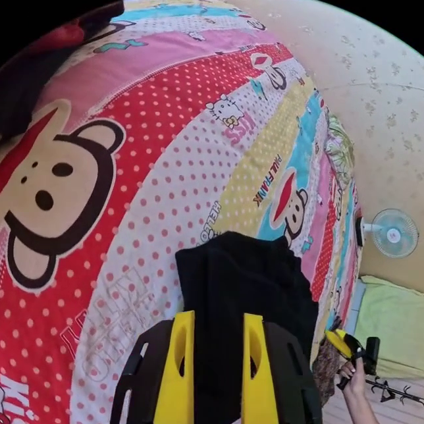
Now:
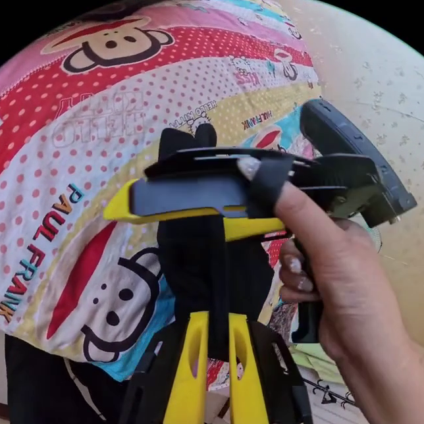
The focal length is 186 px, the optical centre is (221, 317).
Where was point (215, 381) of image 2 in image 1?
out of view
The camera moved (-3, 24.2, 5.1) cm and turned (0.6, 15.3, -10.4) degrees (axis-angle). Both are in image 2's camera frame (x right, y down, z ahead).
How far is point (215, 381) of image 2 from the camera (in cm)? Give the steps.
Same point in image 1: out of view, so can't triangulate
Depth by eye ≈ 65.4 cm
